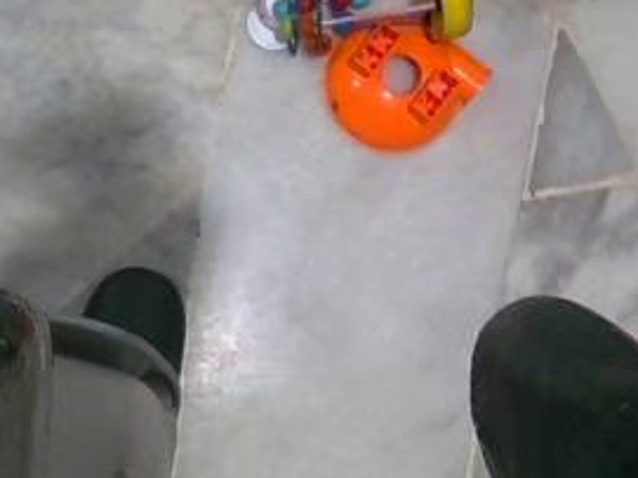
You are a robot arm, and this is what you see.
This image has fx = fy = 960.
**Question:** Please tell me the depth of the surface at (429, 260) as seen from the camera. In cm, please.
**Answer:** Depth: 65 cm.

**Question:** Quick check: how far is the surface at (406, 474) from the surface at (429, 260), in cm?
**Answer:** Around 14 cm, point to point.

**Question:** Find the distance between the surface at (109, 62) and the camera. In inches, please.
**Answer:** Roughly 24 in from the viewpoint.

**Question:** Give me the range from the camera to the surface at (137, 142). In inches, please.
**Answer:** It's 24 in away.

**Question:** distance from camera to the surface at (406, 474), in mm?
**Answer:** Depth: 641 mm.

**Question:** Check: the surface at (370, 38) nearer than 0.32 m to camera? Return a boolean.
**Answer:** False

